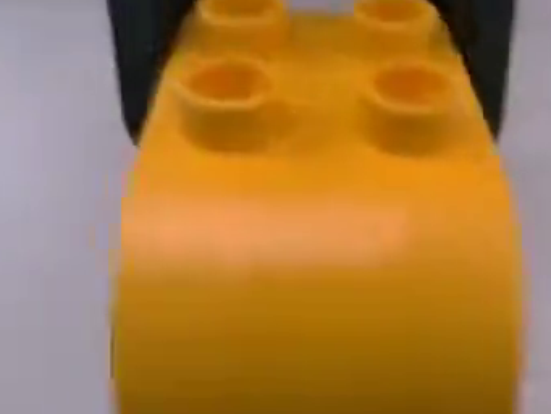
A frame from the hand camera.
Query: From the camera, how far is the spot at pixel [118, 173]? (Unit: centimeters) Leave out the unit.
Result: 18
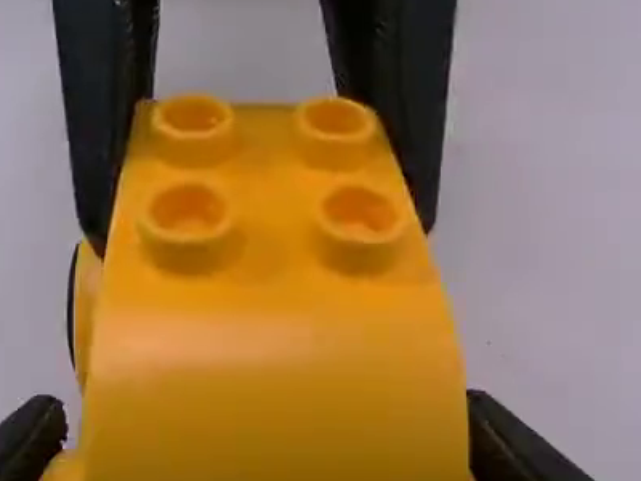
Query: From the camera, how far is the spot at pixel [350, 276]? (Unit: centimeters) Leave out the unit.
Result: 6
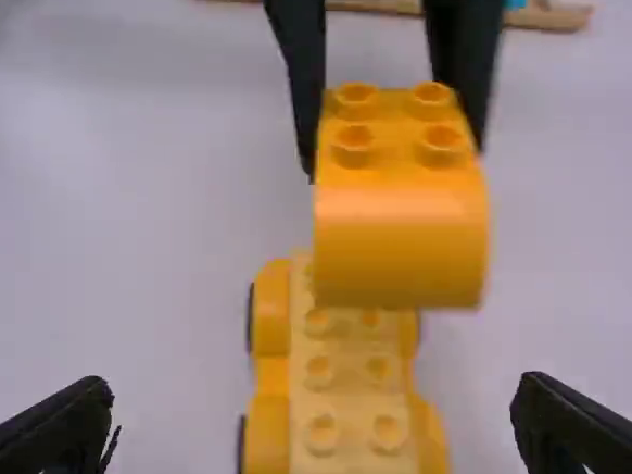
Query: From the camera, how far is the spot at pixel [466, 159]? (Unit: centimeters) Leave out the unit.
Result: 8
